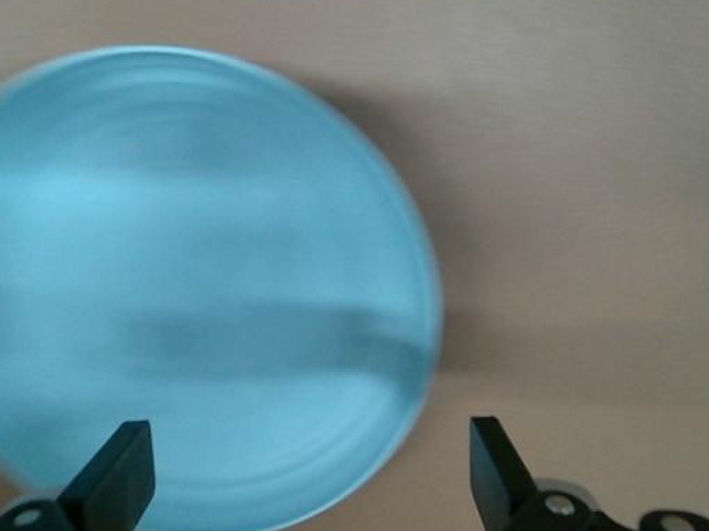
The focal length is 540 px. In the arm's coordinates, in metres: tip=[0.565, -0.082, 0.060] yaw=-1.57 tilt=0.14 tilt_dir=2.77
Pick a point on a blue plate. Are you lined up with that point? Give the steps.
Blue plate: at (155, 234)
Going straight down, the gripper lands at: (328, 337)
Offset right in the image: about -0.070 m
Offset up in the image: about 0.044 m
Image right, in the arm's axes = (cos(yaw), sin(yaw)) = (cos(-1.57), sin(-1.57)) = (0.001, -1.000)
Image up, in the arm's axes = (-sin(yaw), cos(yaw)) = (1.000, 0.001)
Move = offset right * image right + offset up * image up = -0.070 * (0.001, -1.000) + 0.044 * (1.000, 0.001) = (0.044, 0.070) m
Target = tip + move = (0.565, -0.082) + (0.044, 0.070) = (0.609, -0.012) m
Distance to move = sqrt(0.044^2 + 0.070^2) = 0.083 m
Lined up (within 0.02 m)? 0.083 >= 0.02, so no
